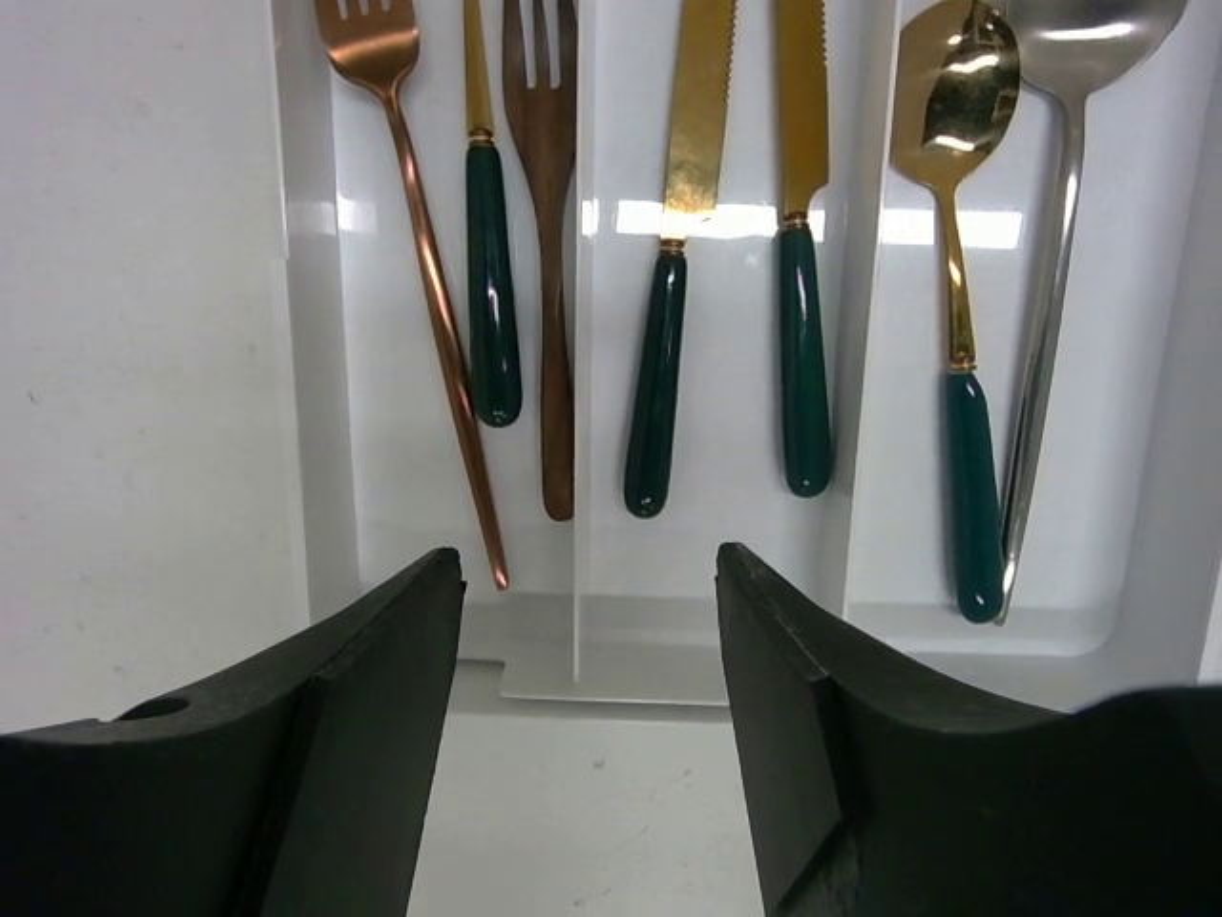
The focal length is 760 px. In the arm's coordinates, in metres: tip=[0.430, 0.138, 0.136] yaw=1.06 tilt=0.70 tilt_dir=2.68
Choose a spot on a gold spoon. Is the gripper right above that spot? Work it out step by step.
Gold spoon: pixel (957, 77)
Where the gripper would land: (613, 472)
Offset right in the image: about 0.095 m
Offset up in the image: about 0.111 m
Image right, in the arm's axes = (cos(yaw), sin(yaw)) = (cos(1.06), sin(1.06)) = (0.489, 0.872)
Image up, in the arm's axes = (-sin(yaw), cos(yaw)) = (-0.872, 0.489)
Move = offset right * image right + offset up * image up = 0.095 * (0.489, 0.872) + 0.111 * (-0.872, 0.489) = (-0.050, 0.137) m
New position = tip + move = (0.430, 0.138) + (-0.050, 0.137) = (0.380, 0.275) m
Length of the move = sqrt((-0.050)^2 + 0.137^2) = 0.146 m
Lined up (within 0.02 m)? 0.146 >= 0.02, so no
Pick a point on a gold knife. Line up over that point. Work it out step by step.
Gold knife: pixel (707, 27)
Where the gripper would land: (613, 472)
Offset right in the image: about 0.029 m
Offset up in the image: about 0.130 m
Image right, in the arm's axes = (cos(yaw), sin(yaw)) = (cos(1.06), sin(1.06)) = (0.489, 0.872)
Image up, in the arm's axes = (-sin(yaw), cos(yaw)) = (-0.872, 0.489)
Move = offset right * image right + offset up * image up = 0.029 * (0.489, 0.872) + 0.130 * (-0.872, 0.489) = (-0.099, 0.089) m
New position = tip + move = (0.430, 0.138) + (-0.099, 0.089) = (0.331, 0.227) m
Length of the move = sqrt((-0.099)^2 + 0.089^2) = 0.133 m
Lined up before moving (within 0.02 m)? 0.133 >= 0.02, so no
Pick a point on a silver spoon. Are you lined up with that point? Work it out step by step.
Silver spoon: pixel (1079, 46)
Where the gripper would land: (613, 472)
Offset right in the image: about 0.129 m
Offset up in the image: about 0.119 m
Image right, in the arm's axes = (cos(yaw), sin(yaw)) = (cos(1.06), sin(1.06)) = (0.489, 0.872)
Image up, in the arm's axes = (-sin(yaw), cos(yaw)) = (-0.872, 0.489)
Move = offset right * image right + offset up * image up = 0.129 * (0.489, 0.872) + 0.119 * (-0.872, 0.489) = (-0.041, 0.171) m
New position = tip + move = (0.430, 0.138) + (-0.041, 0.171) = (0.389, 0.309) m
Length of the move = sqrt((-0.041)^2 + 0.171^2) = 0.176 m
Lined up (within 0.02 m)? 0.176 >= 0.02, so no
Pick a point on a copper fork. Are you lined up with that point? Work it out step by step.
Copper fork: pixel (371, 46)
Where the gripper would land: (613, 472)
Offset right in the image: about -0.065 m
Offset up in the image: about 0.124 m
Image right, in the arm's axes = (cos(yaw), sin(yaw)) = (cos(1.06), sin(1.06)) = (0.489, 0.872)
Image up, in the arm's axes = (-sin(yaw), cos(yaw)) = (-0.872, 0.489)
Move = offset right * image right + offset up * image up = -0.065 * (0.489, 0.872) + 0.124 * (-0.872, 0.489) = (-0.140, 0.004) m
New position = tip + move = (0.430, 0.138) + (-0.140, 0.004) = (0.290, 0.142) m
Length of the move = sqrt((-0.140)^2 + 0.004^2) = 0.140 m
Lined up (within 0.02 m)? 0.140 >= 0.02, so no
